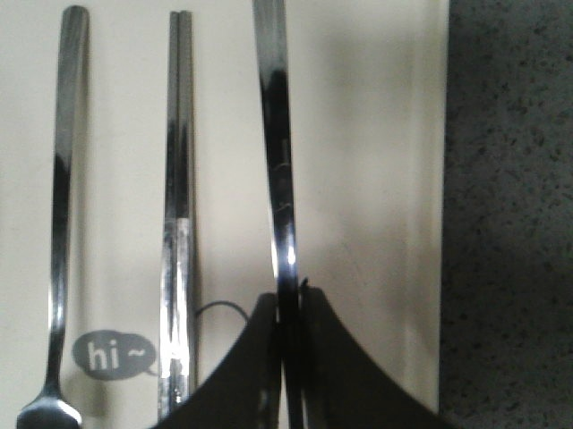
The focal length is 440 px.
Could you estimate how far pixel (223, 224) is from the camera? Report lengths in centimeters. Round it. Answer: Roughly 16 centimetres.
Is pixel (35, 325) nearer than 20 centimetres to the camera or not? Write 1 for yes and 0 for no. Answer: 1
Would you say pixel (572, 226) lies more than 6 centimetres from where the camera is? Write 1 for yes and 0 for no. Answer: 1
What is the depth value of pixel (357, 69)? Report lengths in centimeters. Round it. Answer: Roughly 16 centimetres.
How much distance separates the camera from pixel (247, 298)? Report lengths in centimeters. Round it. Answer: Roughly 16 centimetres.
How far is pixel (289, 400) from me, looking through this camera? Report lengths in centimeters. Round it. Answer: Roughly 11 centimetres.
